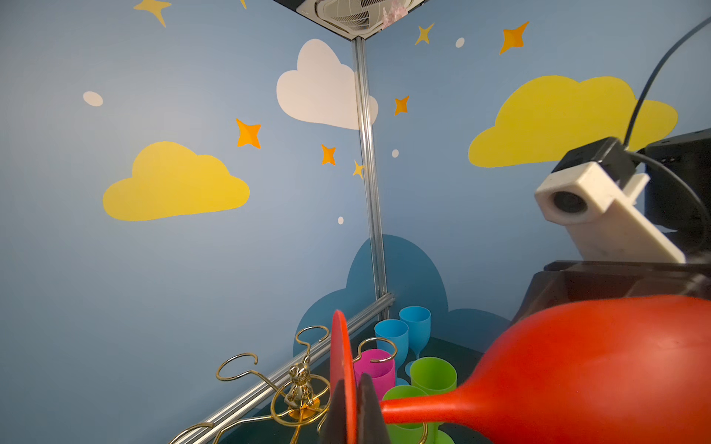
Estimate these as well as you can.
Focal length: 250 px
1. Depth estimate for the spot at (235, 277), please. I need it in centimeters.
That's 57.7 centimeters.
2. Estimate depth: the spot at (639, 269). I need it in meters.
That's 0.166 meters.
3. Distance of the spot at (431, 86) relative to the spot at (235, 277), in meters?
approx 0.718 meters
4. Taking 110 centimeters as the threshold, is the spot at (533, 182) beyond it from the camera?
no
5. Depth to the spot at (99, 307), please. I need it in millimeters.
Maybe 411 millimeters.
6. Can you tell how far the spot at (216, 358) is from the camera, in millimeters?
About 559 millimeters.
